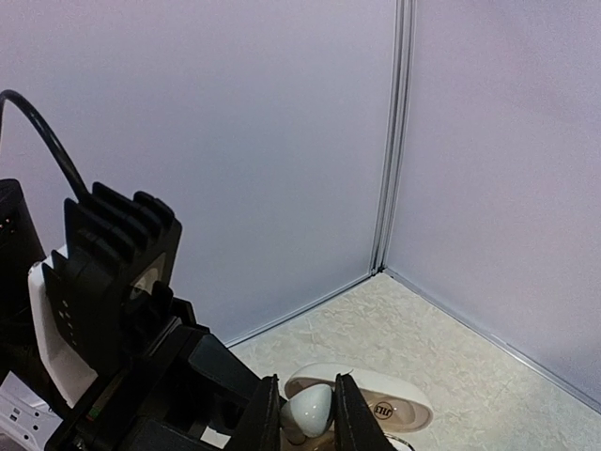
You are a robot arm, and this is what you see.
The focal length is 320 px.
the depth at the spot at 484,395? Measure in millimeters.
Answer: 472 mm
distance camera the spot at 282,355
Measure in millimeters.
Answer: 580 mm
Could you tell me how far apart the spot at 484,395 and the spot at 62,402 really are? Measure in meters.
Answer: 0.628 m
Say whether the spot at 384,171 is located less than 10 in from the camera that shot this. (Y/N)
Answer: N
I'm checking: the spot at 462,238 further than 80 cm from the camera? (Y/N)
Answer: N
